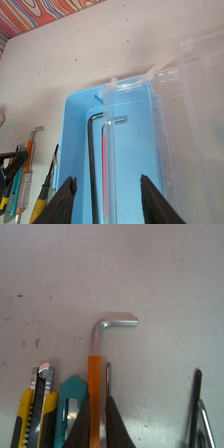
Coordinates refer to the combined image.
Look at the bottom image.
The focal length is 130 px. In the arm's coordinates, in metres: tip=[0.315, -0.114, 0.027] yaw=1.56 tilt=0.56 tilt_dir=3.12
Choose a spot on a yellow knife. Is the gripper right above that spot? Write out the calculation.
Yellow knife: at (40, 398)
Spot straight below the gripper: (95, 400)
Error right in the picture ≈ -0.046 m
Error up in the picture ≈ 0.001 m
Picture right, in the arm's axes = (cos(yaw), sin(yaw)) = (cos(1.56), sin(1.56)) = (0.011, 1.000)
Picture up, in the arm's axes = (-sin(yaw), cos(yaw)) = (-1.000, 0.011)
Move = error right × picture right + error up × picture up = -0.046 × (0.011, 1.000) + 0.001 × (-1.000, 0.011) = (-0.002, -0.046) m
New position = tip + move = (0.315, -0.114) + (-0.002, -0.046) = (0.313, -0.160) m
Distance to move = √((-0.002)² + (-0.046)²) = 0.046 m
Lined up (within 0.02 m)? 0.046 ≥ 0.02, so no
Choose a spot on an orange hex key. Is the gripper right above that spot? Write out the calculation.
Orange hex key: at (94, 371)
Spot straight below the gripper: (95, 400)
Error right in the picture ≈ 0.000 m
Error up in the picture ≈ 0.022 m
Picture right, in the arm's axes = (cos(yaw), sin(yaw)) = (cos(1.56), sin(1.56)) = (0.011, 1.000)
Picture up, in the arm's axes = (-sin(yaw), cos(yaw)) = (-1.000, 0.011)
Move = error right × picture right + error up × picture up = 0.000 × (0.011, 1.000) + 0.022 × (-1.000, 0.011) = (-0.022, 0.000) m
New position = tip + move = (0.315, -0.114) + (-0.022, 0.000) = (0.293, -0.114) m
Distance to move = √((-0.022)² + 0.000²) = 0.022 m
Lined up (within 0.02 m)? 0.022 ≥ 0.02, so no
